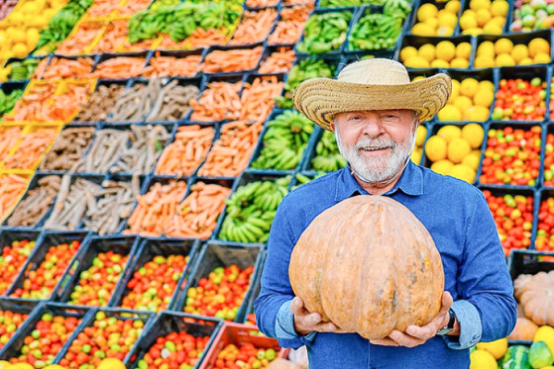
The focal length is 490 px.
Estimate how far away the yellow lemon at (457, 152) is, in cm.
457.6
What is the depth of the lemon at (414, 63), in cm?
544.1
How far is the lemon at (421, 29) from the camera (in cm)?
593.4
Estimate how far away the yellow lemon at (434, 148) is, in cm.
464.1
